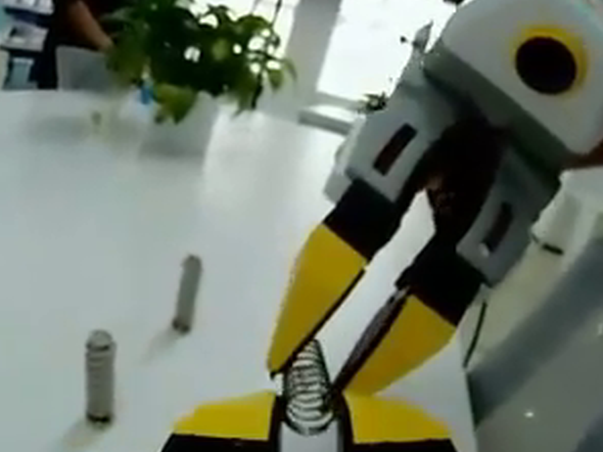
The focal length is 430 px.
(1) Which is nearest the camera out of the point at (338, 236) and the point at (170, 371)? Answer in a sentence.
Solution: The point at (338, 236) is nearer.
